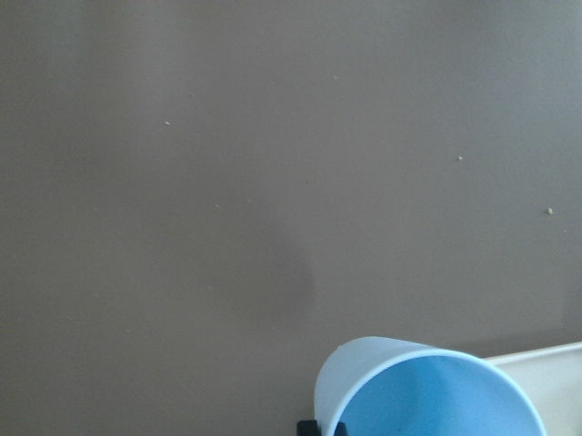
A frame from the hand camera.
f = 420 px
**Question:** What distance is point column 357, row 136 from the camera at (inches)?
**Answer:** approx. 11.0in

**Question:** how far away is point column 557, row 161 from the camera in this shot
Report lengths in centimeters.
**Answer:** approx. 29.8cm

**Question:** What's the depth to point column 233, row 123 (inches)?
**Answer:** approx. 10.6in

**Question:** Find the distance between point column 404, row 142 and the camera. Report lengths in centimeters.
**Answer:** approx. 28.4cm

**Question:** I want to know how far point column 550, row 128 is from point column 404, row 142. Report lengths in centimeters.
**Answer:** approx. 10.9cm

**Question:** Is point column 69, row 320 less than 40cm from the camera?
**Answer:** yes

